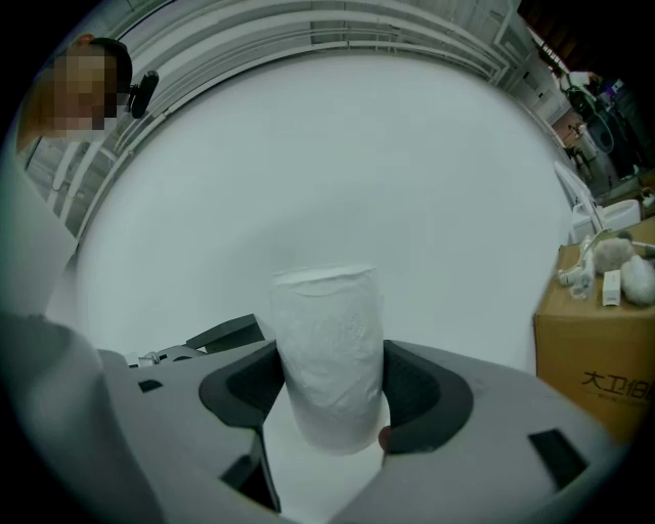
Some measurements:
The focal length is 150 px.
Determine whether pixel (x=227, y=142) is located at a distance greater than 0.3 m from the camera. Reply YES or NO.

YES

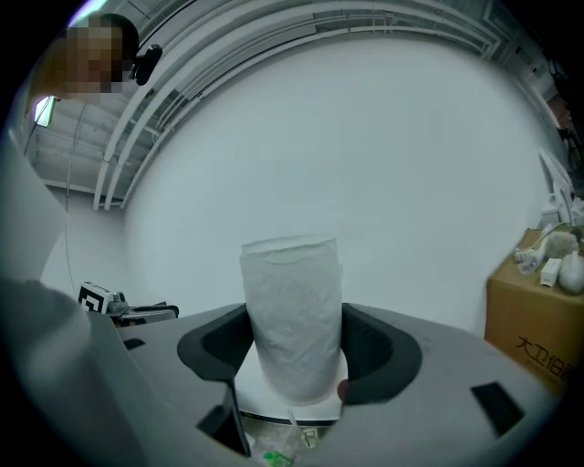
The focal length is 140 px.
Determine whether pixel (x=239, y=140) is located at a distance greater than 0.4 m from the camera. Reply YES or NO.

YES

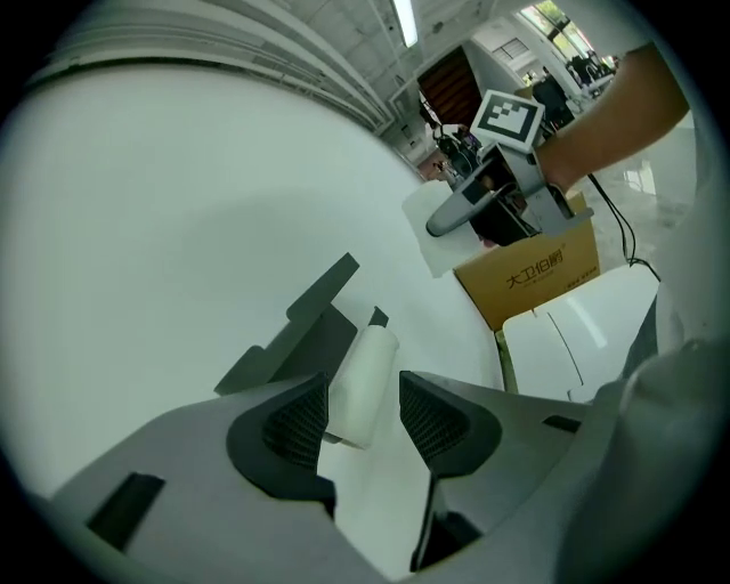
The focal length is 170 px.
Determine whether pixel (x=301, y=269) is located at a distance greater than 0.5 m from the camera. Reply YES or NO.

NO

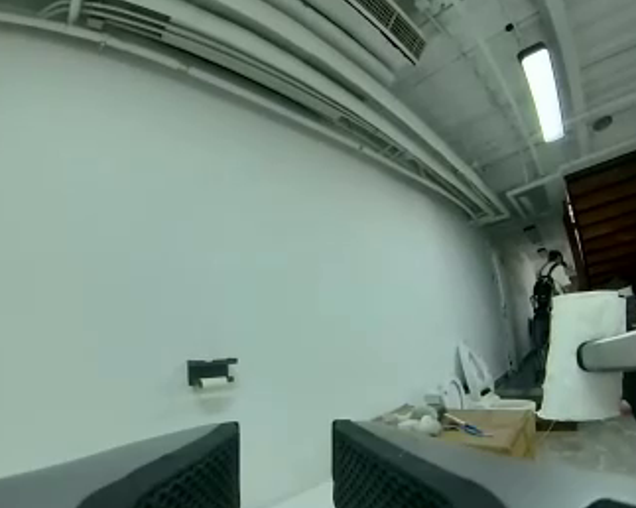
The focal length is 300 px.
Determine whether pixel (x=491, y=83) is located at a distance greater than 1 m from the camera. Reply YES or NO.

YES

